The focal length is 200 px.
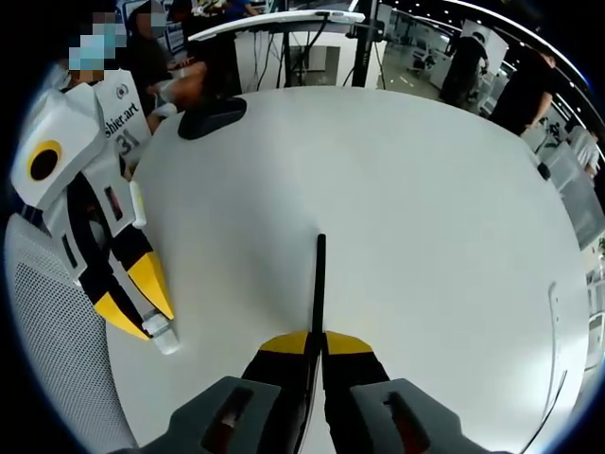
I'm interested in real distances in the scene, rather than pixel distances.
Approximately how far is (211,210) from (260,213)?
46 millimetres

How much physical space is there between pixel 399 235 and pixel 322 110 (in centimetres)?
20.1

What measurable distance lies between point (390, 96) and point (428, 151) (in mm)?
162

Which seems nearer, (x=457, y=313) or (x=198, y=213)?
(x=457, y=313)

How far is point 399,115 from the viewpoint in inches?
9.83

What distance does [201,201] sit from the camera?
16.4 cm

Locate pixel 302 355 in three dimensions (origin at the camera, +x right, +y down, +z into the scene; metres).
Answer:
(-0.003, 0.052, 0.075)

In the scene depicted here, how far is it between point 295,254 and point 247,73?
1.65m

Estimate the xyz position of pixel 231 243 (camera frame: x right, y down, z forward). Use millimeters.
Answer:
(-61, 7, 148)

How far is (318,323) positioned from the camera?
122 millimetres

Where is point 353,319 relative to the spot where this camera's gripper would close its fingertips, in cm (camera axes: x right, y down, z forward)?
(2.5, -0.4, 0.0)

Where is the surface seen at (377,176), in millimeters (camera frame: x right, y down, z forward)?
(67, -58, 184)

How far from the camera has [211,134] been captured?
8.30 inches

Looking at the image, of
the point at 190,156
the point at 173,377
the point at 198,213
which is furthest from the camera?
the point at 190,156

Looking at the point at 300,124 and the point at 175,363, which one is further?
the point at 300,124

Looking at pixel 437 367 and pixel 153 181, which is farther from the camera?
pixel 153 181

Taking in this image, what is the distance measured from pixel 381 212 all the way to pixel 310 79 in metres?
2.23

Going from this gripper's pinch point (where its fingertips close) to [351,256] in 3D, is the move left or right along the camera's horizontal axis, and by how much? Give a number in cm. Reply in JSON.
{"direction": "right", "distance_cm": 2.7}

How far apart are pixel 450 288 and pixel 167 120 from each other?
0.46 m

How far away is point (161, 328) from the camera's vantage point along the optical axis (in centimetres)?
9.9

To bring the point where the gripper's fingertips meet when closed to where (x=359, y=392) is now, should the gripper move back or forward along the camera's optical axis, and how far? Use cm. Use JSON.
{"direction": "back", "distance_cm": 7.8}

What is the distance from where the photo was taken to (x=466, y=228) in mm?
163

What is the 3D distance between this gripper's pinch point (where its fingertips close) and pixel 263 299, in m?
0.04

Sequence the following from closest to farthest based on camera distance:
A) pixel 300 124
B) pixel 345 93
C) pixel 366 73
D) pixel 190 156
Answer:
pixel 190 156 < pixel 300 124 < pixel 345 93 < pixel 366 73

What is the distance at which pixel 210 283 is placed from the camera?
0.435 ft

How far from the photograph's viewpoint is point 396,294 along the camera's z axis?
0.439 ft

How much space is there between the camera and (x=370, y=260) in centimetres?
14.5
